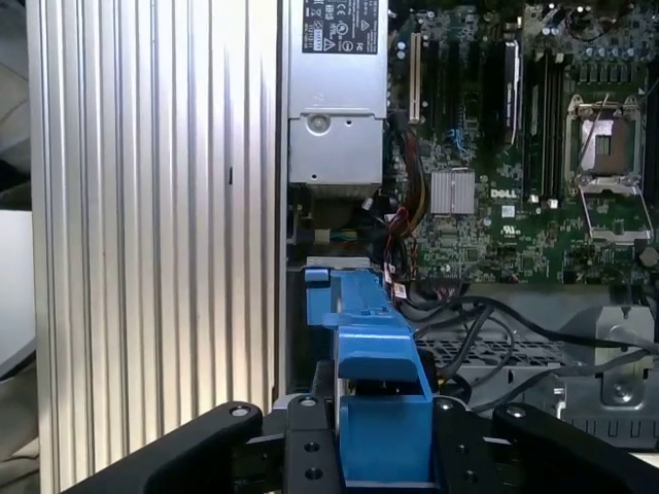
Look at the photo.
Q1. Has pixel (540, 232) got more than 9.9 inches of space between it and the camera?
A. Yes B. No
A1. A

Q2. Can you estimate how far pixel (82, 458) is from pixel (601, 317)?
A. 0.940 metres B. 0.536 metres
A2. B

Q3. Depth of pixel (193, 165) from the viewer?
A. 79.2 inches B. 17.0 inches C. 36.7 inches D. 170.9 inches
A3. B

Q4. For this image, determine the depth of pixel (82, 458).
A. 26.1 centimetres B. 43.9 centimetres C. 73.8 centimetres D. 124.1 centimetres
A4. B

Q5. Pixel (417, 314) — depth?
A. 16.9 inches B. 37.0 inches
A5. A

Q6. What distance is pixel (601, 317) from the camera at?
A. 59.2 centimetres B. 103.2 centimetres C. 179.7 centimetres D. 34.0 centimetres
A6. D

